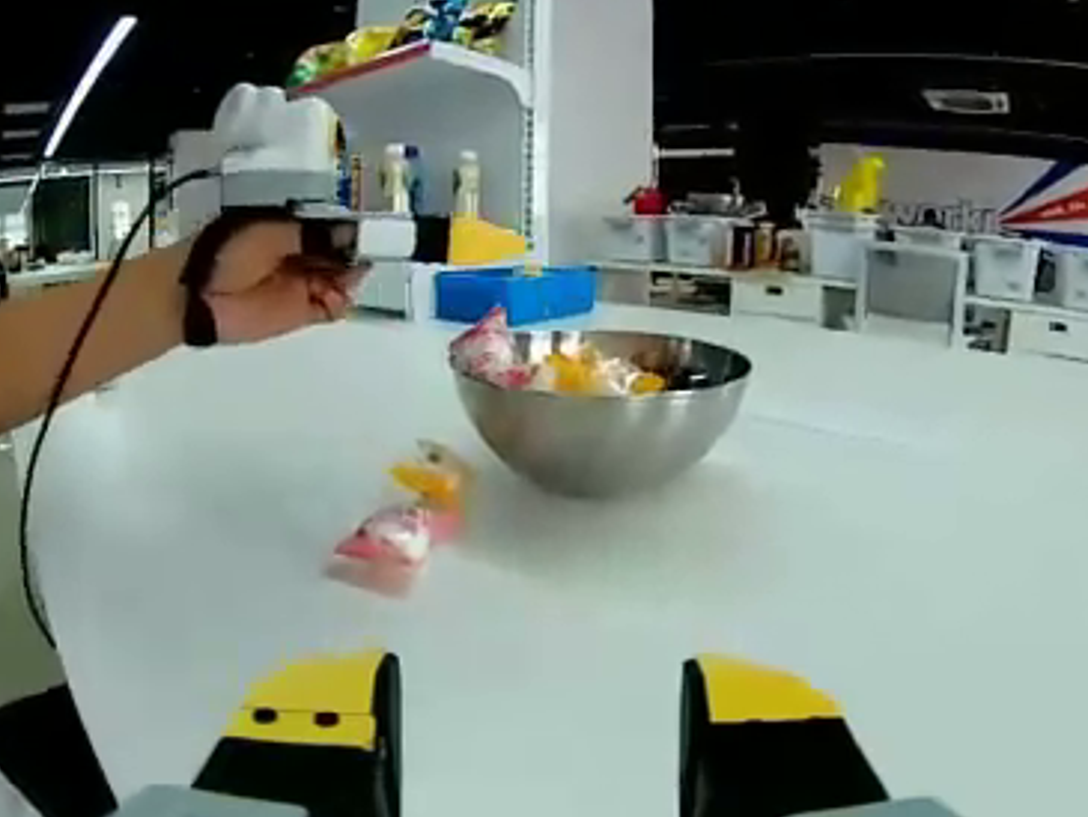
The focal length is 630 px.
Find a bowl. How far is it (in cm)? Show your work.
Position in the image: (588, 445)
Edge pixels: (469, 414), (734, 414)
Apparent span = 734 - 469 = 265 px
Actual span ≈ 15.7 cm
Depth = focal length × actual span / apparent span = 630 × 15.7 / 265 = 37.3 cm
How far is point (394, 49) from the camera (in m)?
1.149
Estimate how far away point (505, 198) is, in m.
1.368
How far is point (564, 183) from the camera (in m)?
3.206
